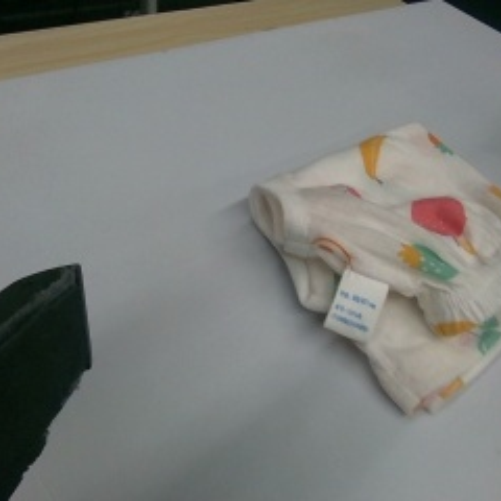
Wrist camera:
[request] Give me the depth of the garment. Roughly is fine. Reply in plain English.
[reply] Approximately 0.21 meters.
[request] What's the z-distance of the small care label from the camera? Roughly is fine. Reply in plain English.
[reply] Estimated at 0.19 meters.
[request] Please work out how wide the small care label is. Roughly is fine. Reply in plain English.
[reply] My estimate is 0.02 meters.
